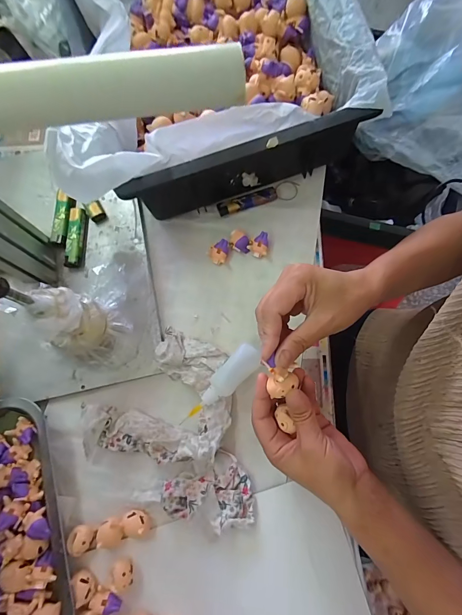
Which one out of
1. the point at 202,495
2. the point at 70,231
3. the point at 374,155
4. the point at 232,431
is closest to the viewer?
the point at 202,495

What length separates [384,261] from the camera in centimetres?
32.0

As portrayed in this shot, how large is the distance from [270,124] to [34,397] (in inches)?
16.31

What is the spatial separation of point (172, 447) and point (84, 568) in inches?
5.96

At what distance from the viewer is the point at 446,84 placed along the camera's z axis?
1.924 ft

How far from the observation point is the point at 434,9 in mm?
584

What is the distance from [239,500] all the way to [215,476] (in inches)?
1.46

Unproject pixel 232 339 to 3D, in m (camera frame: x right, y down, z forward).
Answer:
(0.004, 0.042, 0.395)

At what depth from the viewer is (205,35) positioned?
473mm

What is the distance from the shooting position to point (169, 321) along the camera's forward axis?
0.413 meters

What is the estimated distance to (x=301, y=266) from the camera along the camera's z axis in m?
0.283

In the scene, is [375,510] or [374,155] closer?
[375,510]

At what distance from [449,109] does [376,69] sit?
12.20 inches

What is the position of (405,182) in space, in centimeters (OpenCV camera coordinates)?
(34.3, -24.0, 63.2)

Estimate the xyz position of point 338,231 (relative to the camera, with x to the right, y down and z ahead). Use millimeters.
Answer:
(210, -143, 625)

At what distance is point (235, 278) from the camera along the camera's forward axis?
424mm

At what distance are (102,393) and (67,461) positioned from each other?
8.6 centimetres

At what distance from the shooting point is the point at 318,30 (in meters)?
0.433

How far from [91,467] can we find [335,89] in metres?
0.550

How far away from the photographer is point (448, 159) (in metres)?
0.598

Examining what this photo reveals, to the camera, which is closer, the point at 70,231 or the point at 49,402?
the point at 49,402

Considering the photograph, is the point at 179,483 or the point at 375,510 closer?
the point at 375,510

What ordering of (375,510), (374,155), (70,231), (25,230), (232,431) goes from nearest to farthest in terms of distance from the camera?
(375,510)
(232,431)
(25,230)
(70,231)
(374,155)
